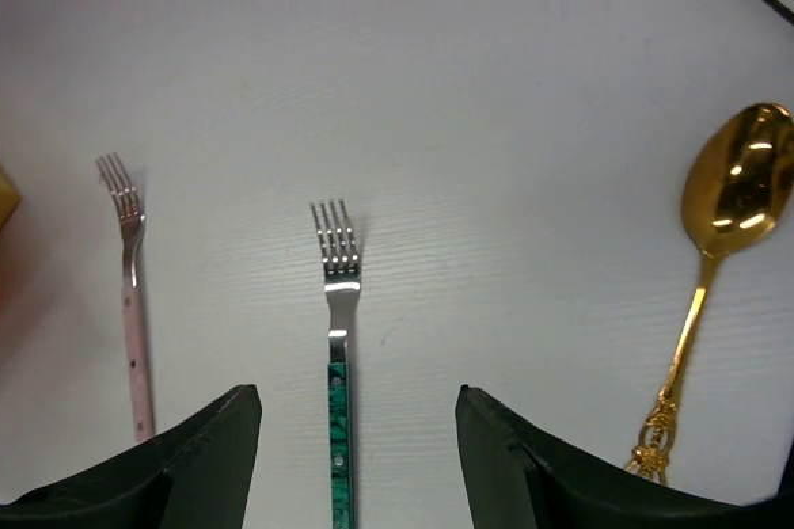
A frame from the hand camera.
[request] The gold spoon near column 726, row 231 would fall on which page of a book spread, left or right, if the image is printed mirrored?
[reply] left
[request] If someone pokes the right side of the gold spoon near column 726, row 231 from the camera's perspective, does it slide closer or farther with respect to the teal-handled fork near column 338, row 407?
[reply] closer
